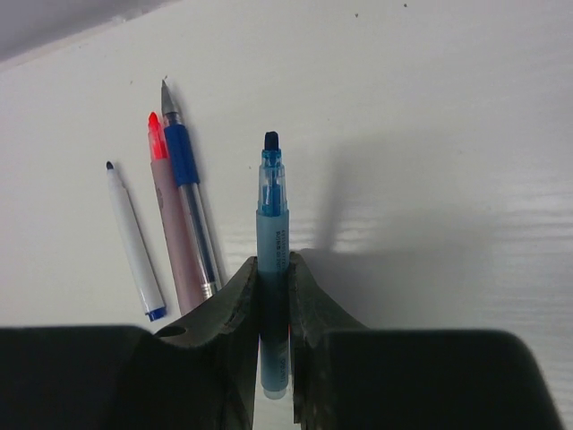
**Compared to the surface at (467, 218), how much farther from the lens is the surface at (219, 64)? Measure in m. Digits only.**
0.039

**Give me the difference in range between the surface at (185, 197) and the surface at (325, 184), the first being farther. Measure in m. Digits only.**
0.022

**For the surface at (222, 243) and the surface at (340, 87), whose distance to the camera is larger?**
surface at (222, 243)

**how far away is the surface at (222, 243) from the surface at (219, 64)
Measure in m. Digits only.**
0.082

**Work out how far the surface at (384, 251) is from the camera's viewpoint. Measure in m. Digits only.**
0.135

**I need the actual distance from the surface at (340, 87) to the surface at (384, 251), not the on-screen one. Measure in m. Digits only.**
0.067

